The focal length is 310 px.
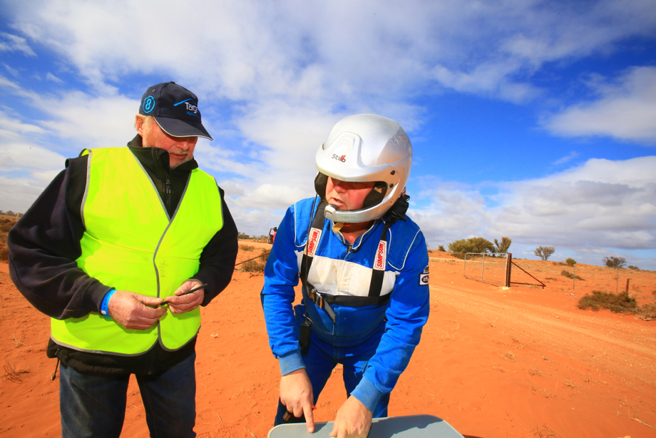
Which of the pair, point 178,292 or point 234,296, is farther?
point 234,296

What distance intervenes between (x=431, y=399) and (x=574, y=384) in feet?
8.78

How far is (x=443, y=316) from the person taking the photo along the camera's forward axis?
8.66m

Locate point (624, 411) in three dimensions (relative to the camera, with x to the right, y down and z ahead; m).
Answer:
(4.17, 2.72, 4.30)

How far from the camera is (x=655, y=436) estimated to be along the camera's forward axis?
147 inches

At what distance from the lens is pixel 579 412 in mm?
4125

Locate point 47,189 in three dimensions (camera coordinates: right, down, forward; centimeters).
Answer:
(-147, -15, 160)

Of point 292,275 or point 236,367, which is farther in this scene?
point 236,367

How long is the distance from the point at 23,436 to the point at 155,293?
2983 mm

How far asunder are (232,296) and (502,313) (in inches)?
349

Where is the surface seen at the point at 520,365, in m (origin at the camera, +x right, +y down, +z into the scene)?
(3.53, 2.69, 5.62)

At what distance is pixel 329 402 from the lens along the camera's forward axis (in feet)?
13.5

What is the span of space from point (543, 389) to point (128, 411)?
5831 mm

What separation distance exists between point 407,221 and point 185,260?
1.45 meters

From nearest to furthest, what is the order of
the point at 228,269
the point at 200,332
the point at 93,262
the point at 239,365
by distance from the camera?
the point at 93,262 < the point at 228,269 < the point at 239,365 < the point at 200,332

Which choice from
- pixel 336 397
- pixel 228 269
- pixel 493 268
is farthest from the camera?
pixel 493 268

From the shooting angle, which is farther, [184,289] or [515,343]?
[515,343]

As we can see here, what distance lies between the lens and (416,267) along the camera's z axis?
72.7 inches

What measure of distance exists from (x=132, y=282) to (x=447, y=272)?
907 inches

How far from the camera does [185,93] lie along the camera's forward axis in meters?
2.10

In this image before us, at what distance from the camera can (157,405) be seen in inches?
76.1

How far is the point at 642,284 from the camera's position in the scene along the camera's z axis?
2086cm

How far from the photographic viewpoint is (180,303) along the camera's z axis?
1798mm
